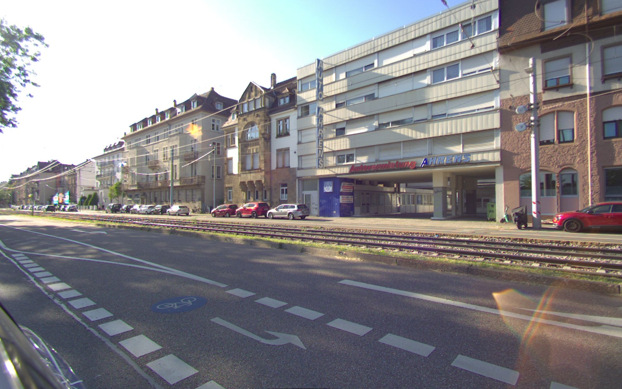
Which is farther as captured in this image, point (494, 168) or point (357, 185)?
point (357, 185)

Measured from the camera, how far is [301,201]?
35400 mm

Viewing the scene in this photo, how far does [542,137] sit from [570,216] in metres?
7.01

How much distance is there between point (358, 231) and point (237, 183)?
29082mm

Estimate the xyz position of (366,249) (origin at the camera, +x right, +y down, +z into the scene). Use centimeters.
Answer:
(215, 191, 1143)

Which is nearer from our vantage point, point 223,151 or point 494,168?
point 494,168

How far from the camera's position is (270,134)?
38607 millimetres

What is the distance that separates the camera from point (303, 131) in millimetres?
35333

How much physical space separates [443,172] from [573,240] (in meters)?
15.0

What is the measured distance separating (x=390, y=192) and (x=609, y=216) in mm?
24152

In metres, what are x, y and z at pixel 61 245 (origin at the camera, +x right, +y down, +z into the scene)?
(-8.15, 1.70, 10.78)

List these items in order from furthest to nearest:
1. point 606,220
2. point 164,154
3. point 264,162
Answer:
point 164,154 → point 264,162 → point 606,220

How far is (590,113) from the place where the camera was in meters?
19.5

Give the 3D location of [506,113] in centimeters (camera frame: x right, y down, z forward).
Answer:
(1391, -535, 2242)

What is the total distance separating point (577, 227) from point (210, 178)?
44655 mm

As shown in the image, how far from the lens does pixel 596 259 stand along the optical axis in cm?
826

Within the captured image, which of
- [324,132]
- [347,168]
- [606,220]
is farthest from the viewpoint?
[324,132]

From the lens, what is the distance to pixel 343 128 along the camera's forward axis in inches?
1251

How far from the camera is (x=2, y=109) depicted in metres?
29.1

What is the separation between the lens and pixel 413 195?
148ft

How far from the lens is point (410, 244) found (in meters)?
11.9

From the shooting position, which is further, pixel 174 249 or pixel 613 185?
pixel 613 185

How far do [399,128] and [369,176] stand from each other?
505 cm
